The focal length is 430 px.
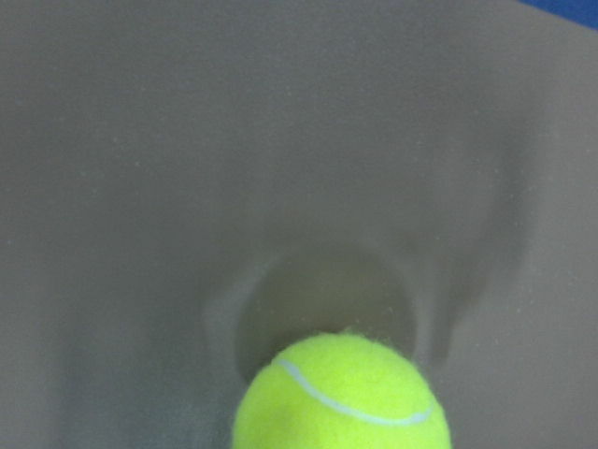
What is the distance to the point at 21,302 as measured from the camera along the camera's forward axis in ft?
0.503

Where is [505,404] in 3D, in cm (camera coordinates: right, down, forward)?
(9.0, 7.9, 18.7)

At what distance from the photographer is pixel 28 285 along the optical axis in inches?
5.96

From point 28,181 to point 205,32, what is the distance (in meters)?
0.075

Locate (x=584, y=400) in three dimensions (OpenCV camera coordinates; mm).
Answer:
(127, 79, 191)

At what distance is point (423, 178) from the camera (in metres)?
0.151

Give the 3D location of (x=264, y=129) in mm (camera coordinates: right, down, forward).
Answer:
(-11, -30, 141)

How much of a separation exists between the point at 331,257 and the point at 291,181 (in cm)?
3.2

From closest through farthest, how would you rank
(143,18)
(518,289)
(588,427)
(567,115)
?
1. (143,18)
2. (567,115)
3. (518,289)
4. (588,427)

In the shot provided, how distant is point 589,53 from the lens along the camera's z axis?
14.2 centimetres

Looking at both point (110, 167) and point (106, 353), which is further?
point (106, 353)

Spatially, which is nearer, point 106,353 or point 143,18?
point 143,18

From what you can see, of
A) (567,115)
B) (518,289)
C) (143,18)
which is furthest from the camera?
(518,289)

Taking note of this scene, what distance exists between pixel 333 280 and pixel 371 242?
20mm

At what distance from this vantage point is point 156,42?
0.130 metres

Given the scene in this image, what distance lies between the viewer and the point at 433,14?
5.27 inches

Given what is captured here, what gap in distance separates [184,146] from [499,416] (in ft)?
0.571

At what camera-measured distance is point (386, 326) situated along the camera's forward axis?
0.556 ft

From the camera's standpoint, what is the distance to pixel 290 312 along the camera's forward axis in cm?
16.4

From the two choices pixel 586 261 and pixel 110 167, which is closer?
pixel 110 167

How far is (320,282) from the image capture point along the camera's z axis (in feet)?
0.527

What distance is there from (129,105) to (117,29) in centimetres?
2.2

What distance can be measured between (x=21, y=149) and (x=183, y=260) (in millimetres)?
62
